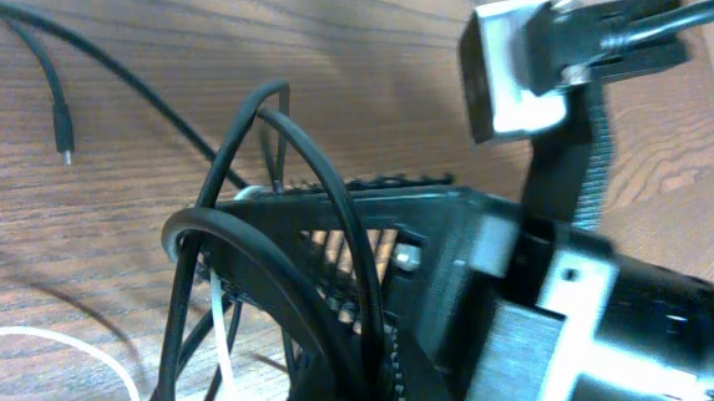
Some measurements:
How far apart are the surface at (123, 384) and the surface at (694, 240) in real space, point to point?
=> Straight line: 0.69 meters.
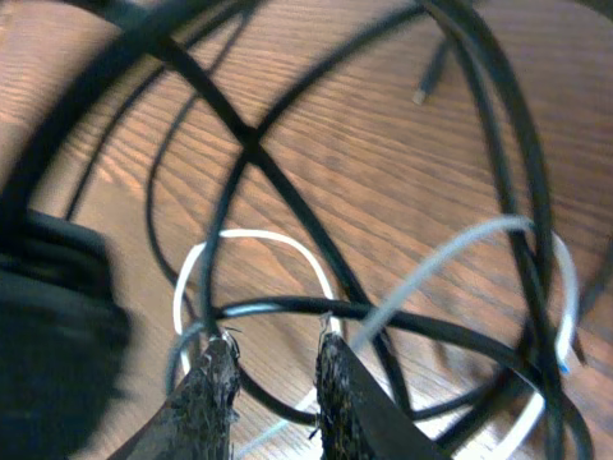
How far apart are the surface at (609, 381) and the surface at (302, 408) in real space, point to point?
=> Straight line: 0.14 meters.
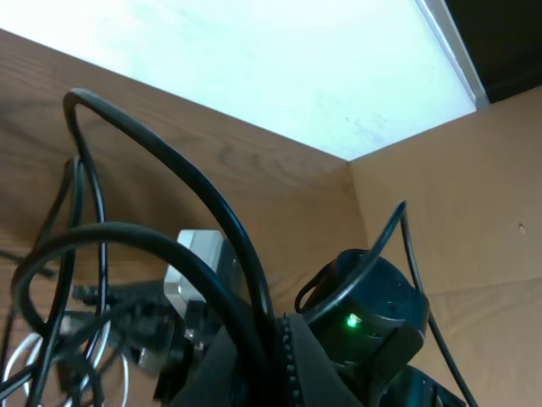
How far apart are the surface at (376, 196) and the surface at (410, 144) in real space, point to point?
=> Straight line: 0.16 meters.
